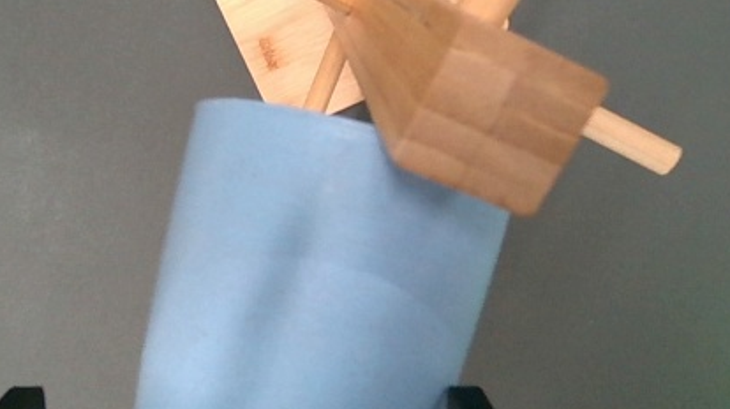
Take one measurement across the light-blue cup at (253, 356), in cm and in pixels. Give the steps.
Real size: about 6.5 cm
Opposite edges: (149, 334), (444, 398)
Size in pixels = sqrt((444 - 149)^2 + (398 - 334)^2) = 302 px
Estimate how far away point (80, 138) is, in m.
0.46
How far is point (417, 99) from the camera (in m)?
0.10
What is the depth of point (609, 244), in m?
0.48
